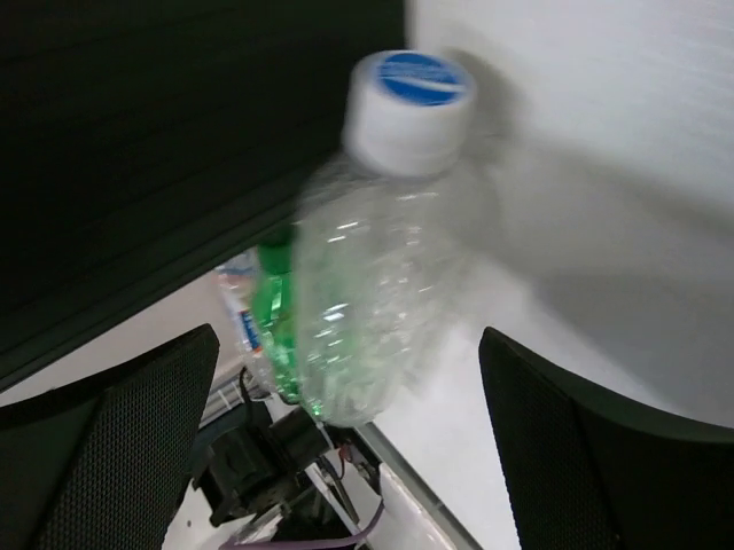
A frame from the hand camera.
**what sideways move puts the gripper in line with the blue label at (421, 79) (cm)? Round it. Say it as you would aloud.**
two centimetres right

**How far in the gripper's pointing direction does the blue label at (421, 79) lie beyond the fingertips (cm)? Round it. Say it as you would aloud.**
four centimetres

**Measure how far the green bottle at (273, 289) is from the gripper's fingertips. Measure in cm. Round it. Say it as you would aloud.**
fifteen centimetres

